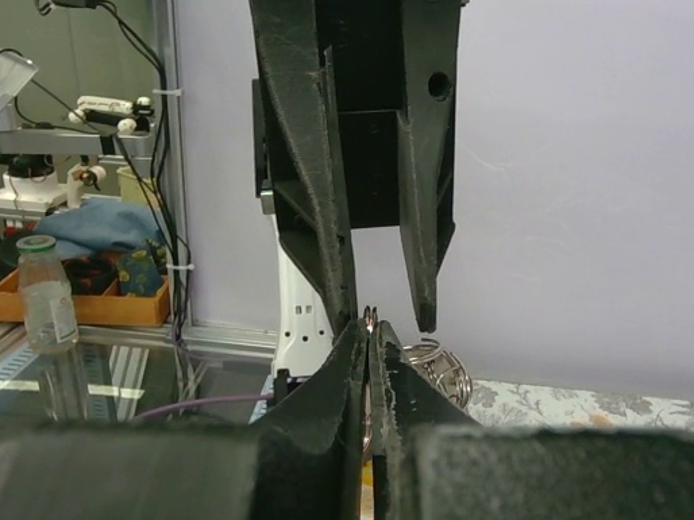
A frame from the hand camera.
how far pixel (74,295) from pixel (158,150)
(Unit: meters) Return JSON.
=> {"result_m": 0.27}
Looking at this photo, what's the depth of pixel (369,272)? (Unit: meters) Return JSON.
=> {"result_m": 0.83}
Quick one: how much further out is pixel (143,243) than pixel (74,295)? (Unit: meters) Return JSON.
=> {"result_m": 0.14}
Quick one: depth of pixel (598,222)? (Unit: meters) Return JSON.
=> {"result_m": 0.75}
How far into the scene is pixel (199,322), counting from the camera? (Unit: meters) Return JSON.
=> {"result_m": 0.88}
